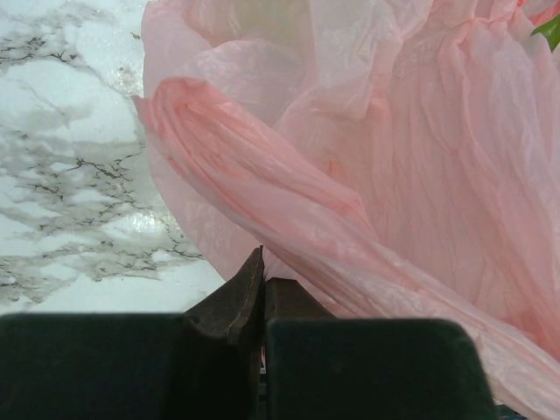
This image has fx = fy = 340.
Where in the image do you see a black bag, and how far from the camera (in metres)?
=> not in view
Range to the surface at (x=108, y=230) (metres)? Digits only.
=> 0.244
